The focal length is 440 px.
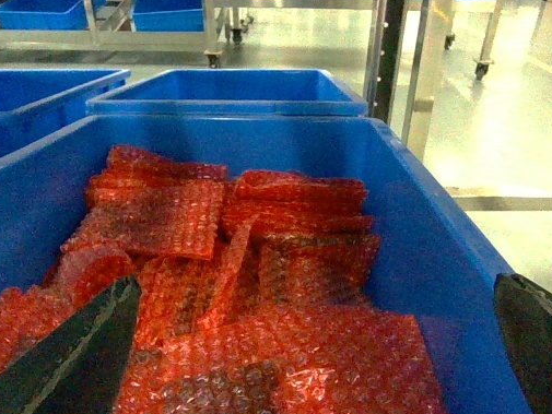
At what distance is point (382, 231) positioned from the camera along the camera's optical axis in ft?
1.385

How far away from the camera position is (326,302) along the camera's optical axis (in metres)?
0.376

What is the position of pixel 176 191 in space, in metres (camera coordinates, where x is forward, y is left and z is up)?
(0.451, 0.103, 0.016)

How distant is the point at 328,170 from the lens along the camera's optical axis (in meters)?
0.543

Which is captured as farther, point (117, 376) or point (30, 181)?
point (30, 181)

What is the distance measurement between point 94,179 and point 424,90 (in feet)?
1.893

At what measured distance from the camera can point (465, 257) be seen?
0.235 meters

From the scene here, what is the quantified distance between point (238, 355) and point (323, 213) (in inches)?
8.55

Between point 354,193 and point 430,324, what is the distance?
7.50 inches

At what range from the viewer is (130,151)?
495 mm

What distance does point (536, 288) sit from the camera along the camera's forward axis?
0.310 feet

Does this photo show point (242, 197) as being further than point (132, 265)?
Yes

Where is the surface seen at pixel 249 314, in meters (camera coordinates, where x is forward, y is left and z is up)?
(0.324, 0.019, -0.079)

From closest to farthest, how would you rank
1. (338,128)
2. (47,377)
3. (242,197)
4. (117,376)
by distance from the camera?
(47,377)
(117,376)
(242,197)
(338,128)

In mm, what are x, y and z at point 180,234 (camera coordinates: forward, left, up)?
(394, 85, -24)

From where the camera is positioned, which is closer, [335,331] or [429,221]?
[335,331]

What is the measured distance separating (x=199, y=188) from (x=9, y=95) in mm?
766

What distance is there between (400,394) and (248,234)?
20.0 cm

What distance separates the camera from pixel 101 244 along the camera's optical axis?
383 mm

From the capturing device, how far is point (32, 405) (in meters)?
0.063

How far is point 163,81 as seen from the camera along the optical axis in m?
0.849

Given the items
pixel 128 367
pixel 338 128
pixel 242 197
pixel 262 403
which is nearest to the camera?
pixel 262 403

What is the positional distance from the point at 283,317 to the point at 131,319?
7.55 inches
